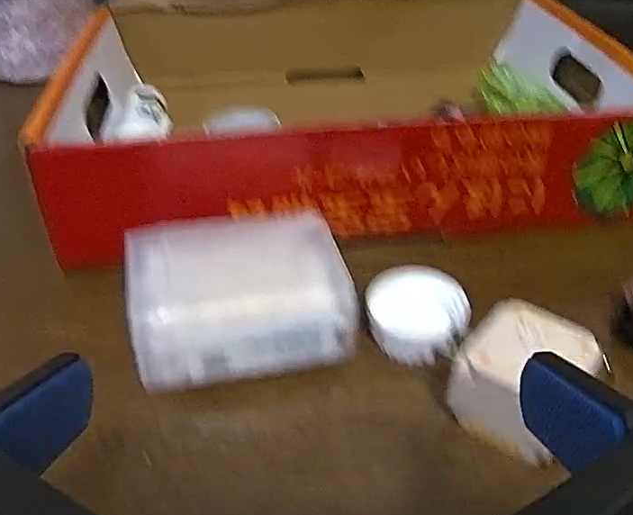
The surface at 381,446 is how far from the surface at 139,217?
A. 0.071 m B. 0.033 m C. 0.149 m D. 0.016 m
C
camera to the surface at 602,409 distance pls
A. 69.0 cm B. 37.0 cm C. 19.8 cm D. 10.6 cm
D
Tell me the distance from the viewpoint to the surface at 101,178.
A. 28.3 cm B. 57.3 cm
A
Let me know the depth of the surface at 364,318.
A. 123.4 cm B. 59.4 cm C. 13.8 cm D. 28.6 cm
D
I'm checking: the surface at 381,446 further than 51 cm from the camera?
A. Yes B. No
B
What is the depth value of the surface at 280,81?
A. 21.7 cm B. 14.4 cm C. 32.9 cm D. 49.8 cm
D
